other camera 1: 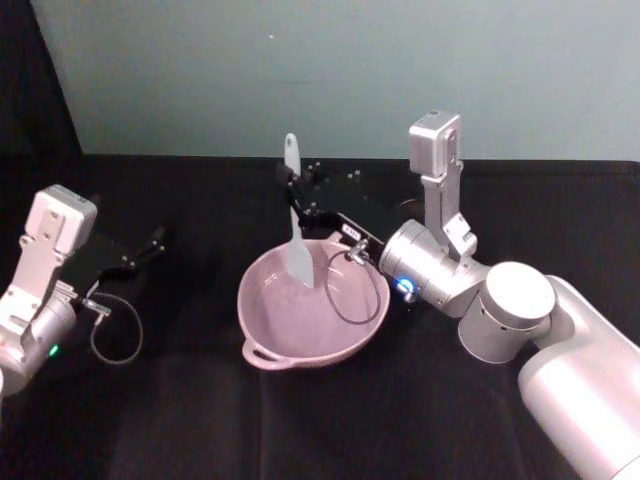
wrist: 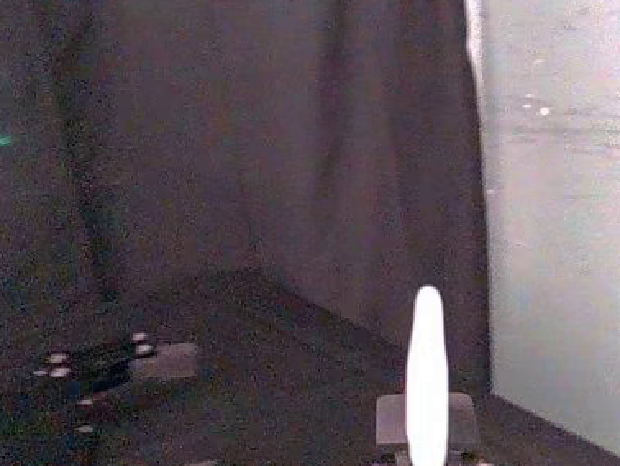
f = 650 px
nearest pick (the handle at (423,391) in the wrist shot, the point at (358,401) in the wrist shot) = The handle at (423,391) in the wrist shot
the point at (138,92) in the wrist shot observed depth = 29 in
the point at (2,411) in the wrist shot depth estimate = 13 in
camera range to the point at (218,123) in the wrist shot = 31 in
